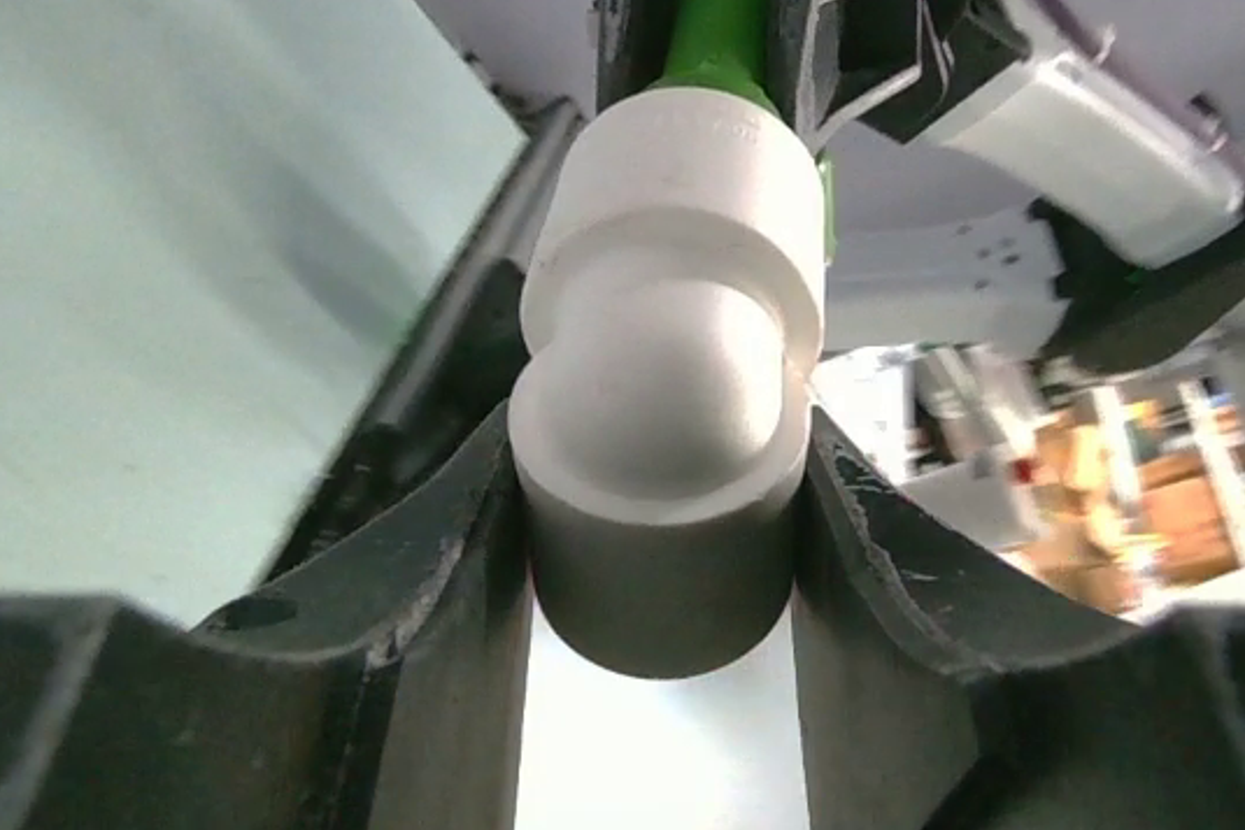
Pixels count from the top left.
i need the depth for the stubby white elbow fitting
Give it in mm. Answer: Relative to the camera, the stubby white elbow fitting sits at a depth of 103 mm.
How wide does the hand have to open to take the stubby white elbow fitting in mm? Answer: The stubby white elbow fitting is roughly 33 mm across.
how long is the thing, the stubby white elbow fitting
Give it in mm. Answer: Judging from the image, the stubby white elbow fitting is about 73 mm long.
